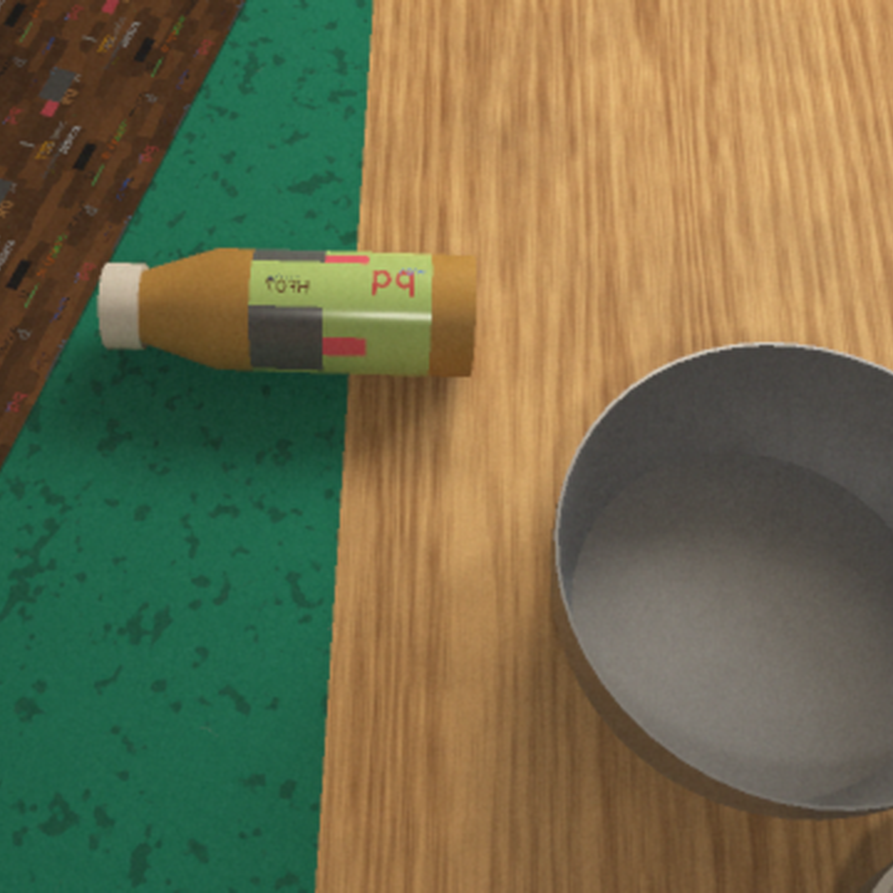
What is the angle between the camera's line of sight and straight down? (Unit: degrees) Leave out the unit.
27
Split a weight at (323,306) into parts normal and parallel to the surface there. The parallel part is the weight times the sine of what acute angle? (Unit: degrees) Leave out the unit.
27
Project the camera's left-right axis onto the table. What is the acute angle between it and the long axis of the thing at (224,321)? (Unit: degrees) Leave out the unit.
0
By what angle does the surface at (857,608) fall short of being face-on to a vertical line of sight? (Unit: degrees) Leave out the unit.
0
